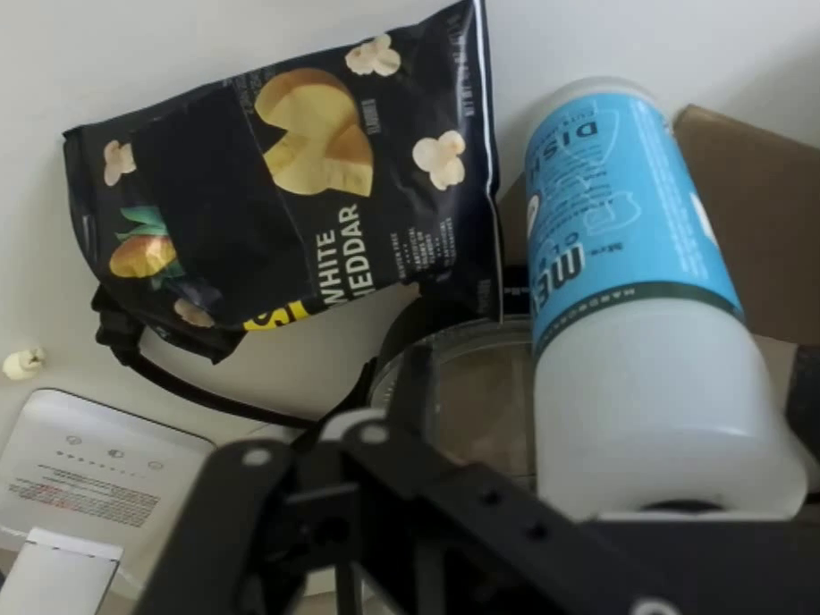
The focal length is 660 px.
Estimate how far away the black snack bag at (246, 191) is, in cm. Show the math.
Physical span ≈ 16.8 cm
Opposite edges: (73, 219), (494, 153)
Apparent span = √((494 - 73)² + (219 - 153)²) = 426 px
Depth = focal length · physical span / apparent span = 660 · 16.8 / 426 = 26.0 cm
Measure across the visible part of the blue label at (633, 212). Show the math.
Physical span ≈ 5.7 cm
Opposite edges: (529, 232), (699, 200)
Apparent span = √((699 - 529)² + (232 - 200)²) = 173 px
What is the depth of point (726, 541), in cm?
9.1
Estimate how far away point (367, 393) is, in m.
0.335
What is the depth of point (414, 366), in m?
0.142
